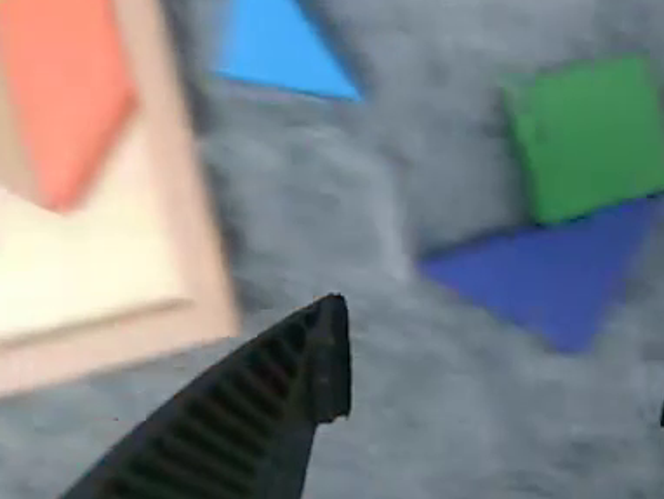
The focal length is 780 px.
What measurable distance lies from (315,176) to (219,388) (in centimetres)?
9.9

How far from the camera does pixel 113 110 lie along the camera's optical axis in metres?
0.189

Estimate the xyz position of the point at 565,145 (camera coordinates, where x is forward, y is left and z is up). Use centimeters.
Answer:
(18.3, -5.6, 2.5)

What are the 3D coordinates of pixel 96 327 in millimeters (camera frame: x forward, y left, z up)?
(197, 56, -18)

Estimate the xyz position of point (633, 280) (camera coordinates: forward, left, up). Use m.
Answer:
(0.198, -0.078, -0.008)

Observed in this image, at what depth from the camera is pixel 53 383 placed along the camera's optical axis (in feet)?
0.683

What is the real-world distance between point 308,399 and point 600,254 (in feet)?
0.340

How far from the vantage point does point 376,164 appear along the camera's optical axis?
19.7 cm

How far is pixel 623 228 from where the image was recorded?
189 mm

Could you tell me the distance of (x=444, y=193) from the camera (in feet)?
0.646

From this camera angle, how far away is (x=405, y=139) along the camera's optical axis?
195 mm

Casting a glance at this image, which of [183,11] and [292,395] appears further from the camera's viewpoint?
[183,11]

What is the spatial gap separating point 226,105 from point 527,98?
74mm

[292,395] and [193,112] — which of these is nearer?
[292,395]

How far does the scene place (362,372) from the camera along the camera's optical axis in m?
0.205

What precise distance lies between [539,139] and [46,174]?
11.7 cm

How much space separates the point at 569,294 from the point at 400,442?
0.059 meters

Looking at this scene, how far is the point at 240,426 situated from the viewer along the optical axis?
10.3cm

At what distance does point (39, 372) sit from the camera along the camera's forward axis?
19.9cm

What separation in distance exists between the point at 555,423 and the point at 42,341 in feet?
0.426

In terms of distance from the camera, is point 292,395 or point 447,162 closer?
point 292,395
